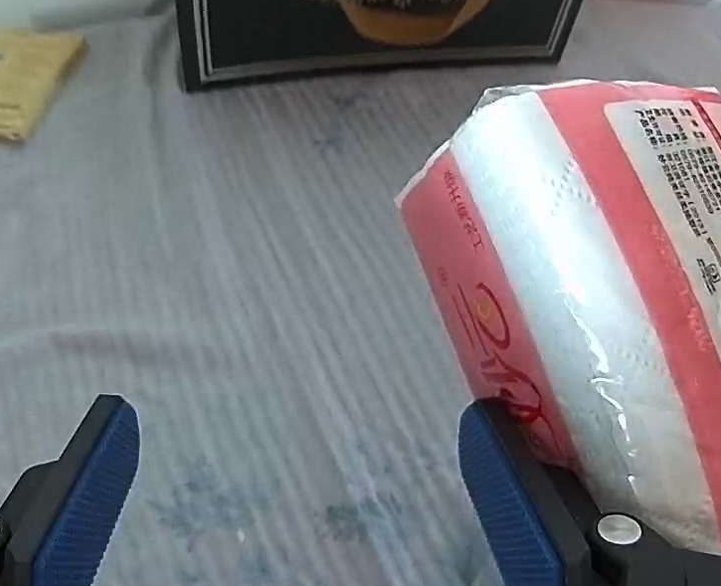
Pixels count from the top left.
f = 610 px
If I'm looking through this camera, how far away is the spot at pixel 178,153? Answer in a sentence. The distance between the camera and the spot at pixel 178,153 comes out to 34.9 cm.
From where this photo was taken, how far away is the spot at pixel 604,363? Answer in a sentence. The spot at pixel 604,363 sits 10.0 cm from the camera.
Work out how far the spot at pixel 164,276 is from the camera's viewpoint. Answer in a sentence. Relative to the camera, the spot at pixel 164,276 sits at a depth of 30.7 cm.
